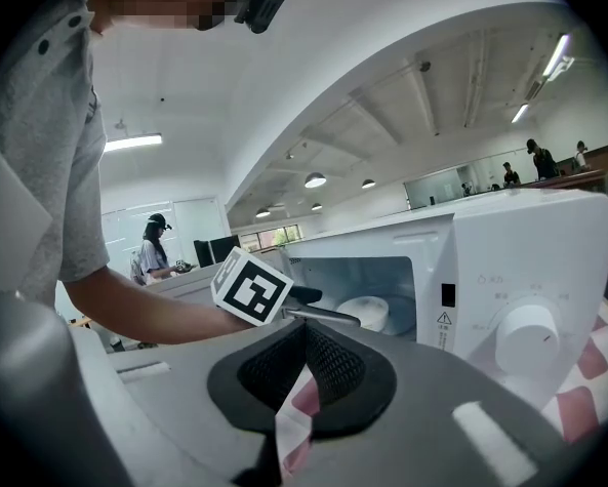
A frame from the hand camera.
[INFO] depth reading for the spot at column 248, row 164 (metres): 2.13
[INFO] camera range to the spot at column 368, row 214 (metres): 6.06
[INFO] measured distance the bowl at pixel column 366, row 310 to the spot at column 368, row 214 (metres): 6.47
